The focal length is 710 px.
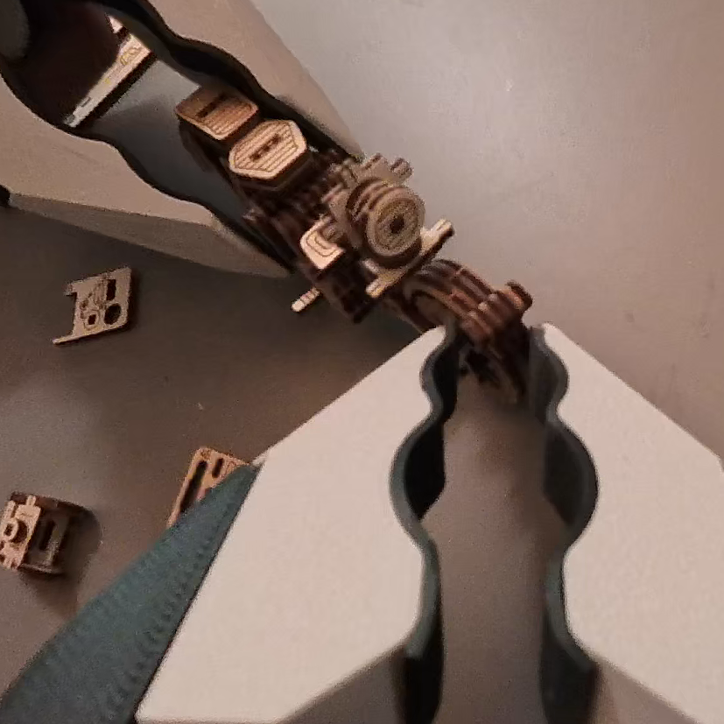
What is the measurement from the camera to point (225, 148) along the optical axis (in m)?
0.18

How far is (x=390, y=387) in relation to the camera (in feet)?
0.36

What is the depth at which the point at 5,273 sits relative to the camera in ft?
0.97

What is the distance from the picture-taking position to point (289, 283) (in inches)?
8.89

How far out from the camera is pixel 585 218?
7.15 inches

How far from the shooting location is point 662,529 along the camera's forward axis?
0.257 ft

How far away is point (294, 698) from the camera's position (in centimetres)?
6.7

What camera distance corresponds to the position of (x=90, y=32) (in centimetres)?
23.3

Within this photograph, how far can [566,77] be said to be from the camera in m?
0.20
